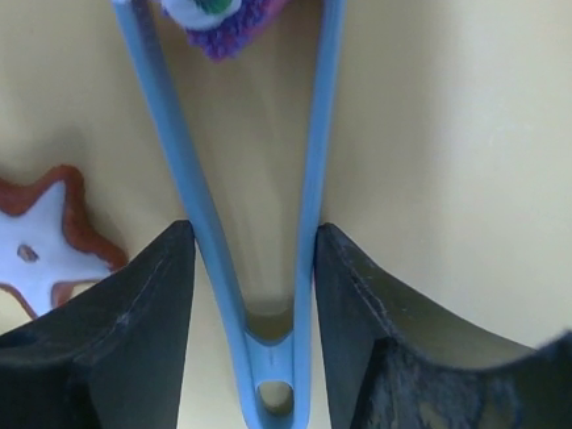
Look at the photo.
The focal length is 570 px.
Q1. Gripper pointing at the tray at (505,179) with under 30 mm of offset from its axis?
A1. Nope

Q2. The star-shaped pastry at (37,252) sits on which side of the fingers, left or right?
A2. left

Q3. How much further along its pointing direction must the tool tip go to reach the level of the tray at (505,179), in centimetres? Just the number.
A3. 0.7

